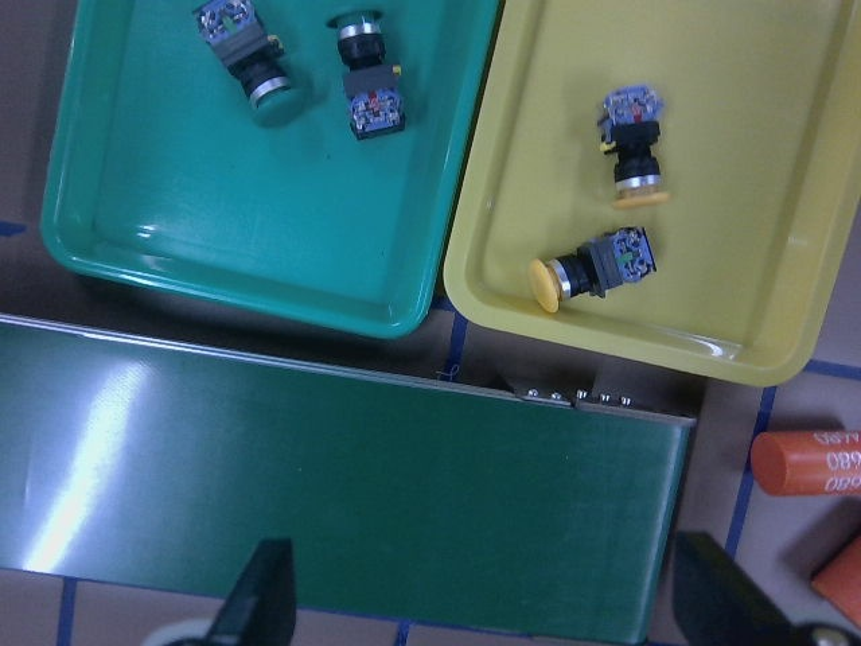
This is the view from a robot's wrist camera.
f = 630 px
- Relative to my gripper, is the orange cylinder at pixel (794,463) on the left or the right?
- right
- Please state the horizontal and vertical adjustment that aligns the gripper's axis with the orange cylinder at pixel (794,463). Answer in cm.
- right by 23.6 centimeters, down by 6.9 centimeters
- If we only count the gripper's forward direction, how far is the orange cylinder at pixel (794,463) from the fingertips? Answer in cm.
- 26.4 centimeters
